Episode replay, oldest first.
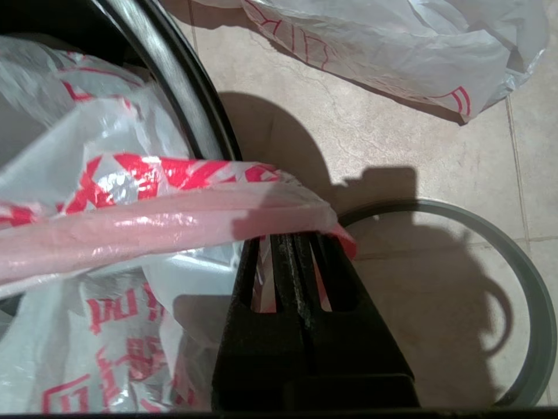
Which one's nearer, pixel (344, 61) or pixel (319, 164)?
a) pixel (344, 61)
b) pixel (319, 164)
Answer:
a) pixel (344, 61)
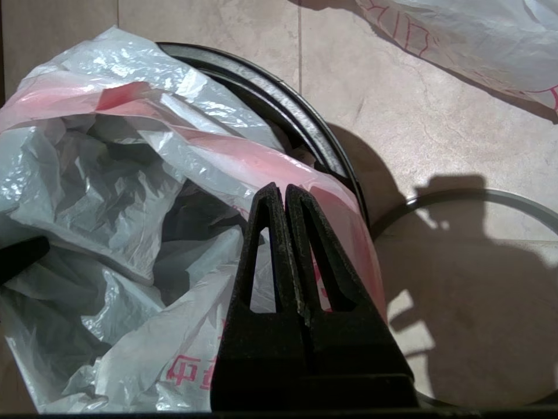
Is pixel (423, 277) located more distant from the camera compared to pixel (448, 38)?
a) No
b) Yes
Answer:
b) Yes
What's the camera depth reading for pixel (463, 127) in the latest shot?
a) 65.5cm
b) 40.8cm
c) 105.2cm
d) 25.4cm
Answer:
b) 40.8cm
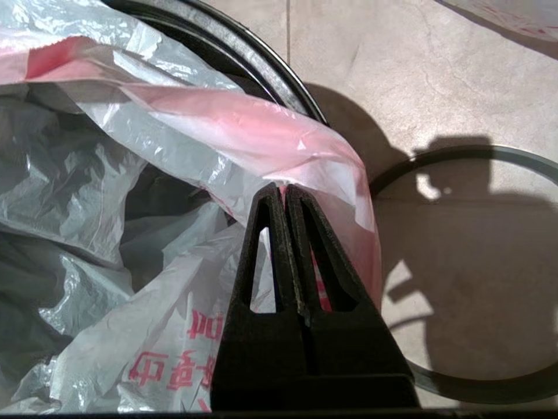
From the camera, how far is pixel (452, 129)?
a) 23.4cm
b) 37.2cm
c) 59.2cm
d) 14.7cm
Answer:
b) 37.2cm
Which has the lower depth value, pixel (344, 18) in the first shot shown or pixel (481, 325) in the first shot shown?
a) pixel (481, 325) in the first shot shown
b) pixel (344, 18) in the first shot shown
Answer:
b) pixel (344, 18) in the first shot shown
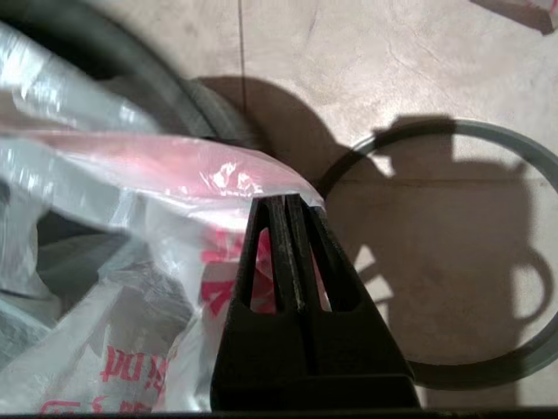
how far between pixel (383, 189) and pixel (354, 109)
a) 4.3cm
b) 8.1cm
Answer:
b) 8.1cm
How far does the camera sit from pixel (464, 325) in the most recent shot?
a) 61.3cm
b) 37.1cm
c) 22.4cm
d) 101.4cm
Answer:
b) 37.1cm
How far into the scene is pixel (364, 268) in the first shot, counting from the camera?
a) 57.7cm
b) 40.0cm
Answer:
b) 40.0cm
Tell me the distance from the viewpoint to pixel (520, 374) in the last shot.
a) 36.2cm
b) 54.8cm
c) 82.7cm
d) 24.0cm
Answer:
a) 36.2cm
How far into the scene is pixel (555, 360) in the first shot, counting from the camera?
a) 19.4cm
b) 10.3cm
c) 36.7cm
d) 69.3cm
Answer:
c) 36.7cm
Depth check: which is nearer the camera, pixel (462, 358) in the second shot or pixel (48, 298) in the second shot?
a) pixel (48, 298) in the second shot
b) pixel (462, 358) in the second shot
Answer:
a) pixel (48, 298) in the second shot
